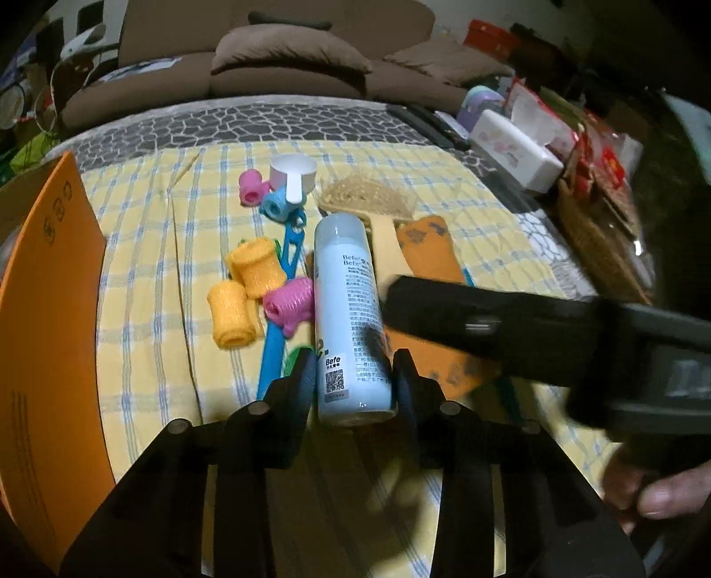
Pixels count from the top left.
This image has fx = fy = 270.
(1) Find the real distance, not the image one, between the point at (177, 343) and the point at (235, 64). Give it in centimeters. Reply in plain English.
Solution: 89.9 centimeters or so.
(2) Find the real distance, not the image one, between the point at (531, 149) and the point at (161, 212). Give it in centimeters. Reply in plain English.
Solution: 51.4 centimeters or so.
(3) Find the real distance, not the image one, between the point at (463, 421) and the point at (246, 92). Give it in centimeters. Reply in plain English.
Solution: 97.9 centimeters or so.
(4) What's the distance from my viewpoint to the point at (463, 421) (centimeters)? Reply in plain English.
Solution: Roughly 6.7 centimeters.
(5) how far away is the point at (177, 343) from the camera in this shot
Give it in centimeters. Reply in plain English.
Solution: Close to 13.5 centimeters.
